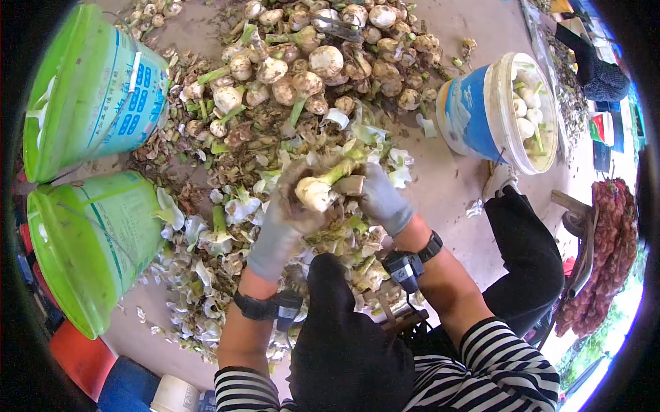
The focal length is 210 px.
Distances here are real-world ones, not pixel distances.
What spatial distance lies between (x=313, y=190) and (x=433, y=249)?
0.623 feet

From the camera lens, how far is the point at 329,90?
41.4 cm

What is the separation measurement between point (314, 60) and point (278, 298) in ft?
1.304

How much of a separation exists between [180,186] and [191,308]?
1.108 ft

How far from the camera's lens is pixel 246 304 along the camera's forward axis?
0.831 feet

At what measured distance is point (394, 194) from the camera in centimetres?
27.5

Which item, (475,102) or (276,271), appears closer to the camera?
(276,271)

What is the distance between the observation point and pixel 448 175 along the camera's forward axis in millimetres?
520

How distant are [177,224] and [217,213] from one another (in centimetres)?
12.2

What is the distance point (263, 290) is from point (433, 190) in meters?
0.473

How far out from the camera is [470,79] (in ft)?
1.081

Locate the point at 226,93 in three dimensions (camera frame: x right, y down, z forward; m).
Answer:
(-0.200, -0.198, 0.326)

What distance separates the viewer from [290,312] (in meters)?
0.274

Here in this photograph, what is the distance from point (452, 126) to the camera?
0.428m

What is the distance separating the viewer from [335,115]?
387 millimetres

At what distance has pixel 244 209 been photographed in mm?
413

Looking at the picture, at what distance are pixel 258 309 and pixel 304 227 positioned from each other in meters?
0.144

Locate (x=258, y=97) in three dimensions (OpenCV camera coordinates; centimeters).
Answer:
(-14.5, -19.9, 36.3)

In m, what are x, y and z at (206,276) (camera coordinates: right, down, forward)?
(-0.308, 0.190, 0.424)

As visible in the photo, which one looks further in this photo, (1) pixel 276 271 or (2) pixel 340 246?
(2) pixel 340 246
